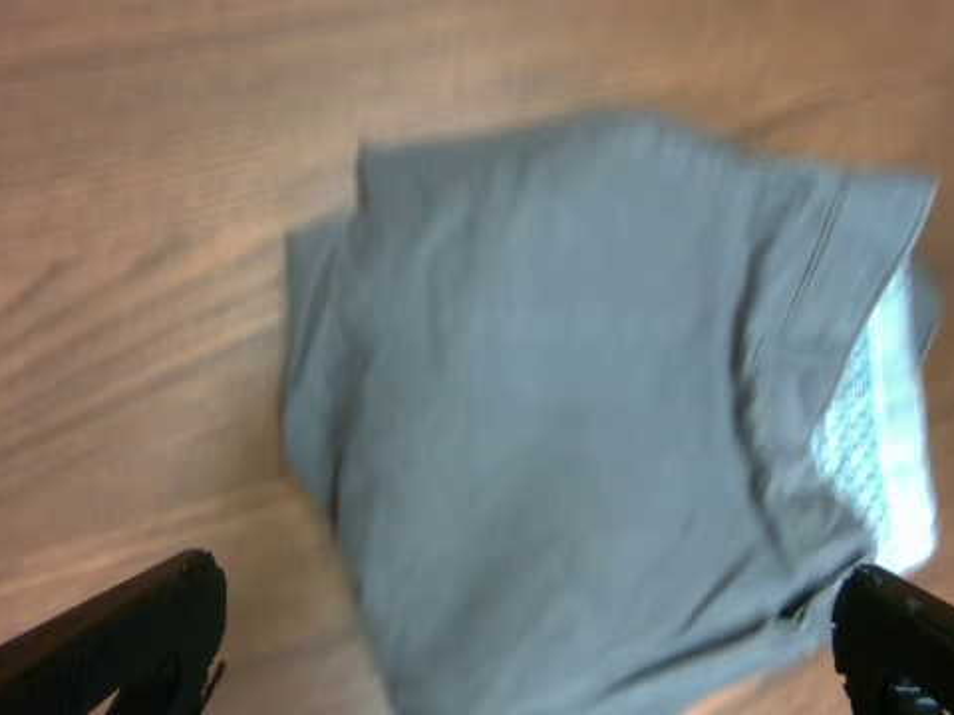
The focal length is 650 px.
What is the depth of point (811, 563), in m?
0.279
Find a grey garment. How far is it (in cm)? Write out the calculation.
Location: (583, 296)
Edge pixels: (287, 415), (817, 415)
Apparent size = 817 - 287 = 530 px
Real size ≈ 23.5 cm
Distance = focal length × real size / apparent size = 650 × 23.5 / 530 = 28.8 cm
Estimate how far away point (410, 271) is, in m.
0.264
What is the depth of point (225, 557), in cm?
29.0
